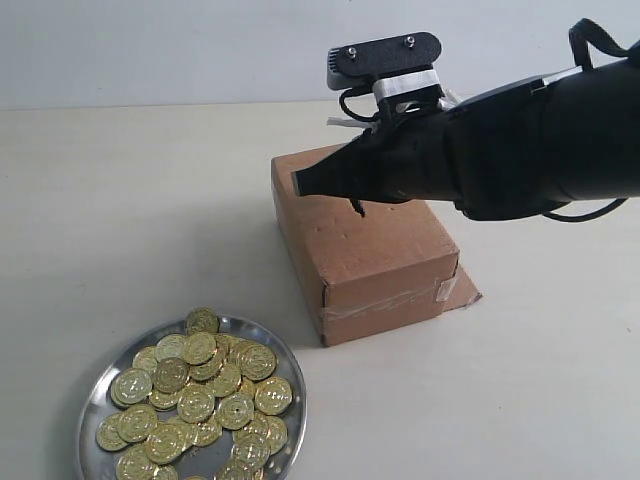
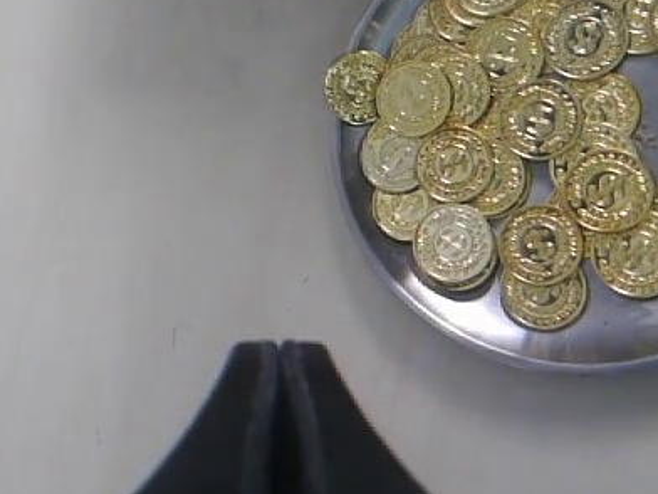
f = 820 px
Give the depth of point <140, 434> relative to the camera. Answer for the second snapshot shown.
0.440 meters

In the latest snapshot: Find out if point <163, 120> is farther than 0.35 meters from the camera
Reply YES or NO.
YES

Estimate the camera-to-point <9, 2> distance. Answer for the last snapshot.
0.490 meters

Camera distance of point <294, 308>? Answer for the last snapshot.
0.405 meters

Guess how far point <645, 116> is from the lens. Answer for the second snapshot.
0.342 meters

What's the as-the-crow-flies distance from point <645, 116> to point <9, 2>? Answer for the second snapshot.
0.369 meters

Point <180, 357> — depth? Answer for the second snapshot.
0.431 meters

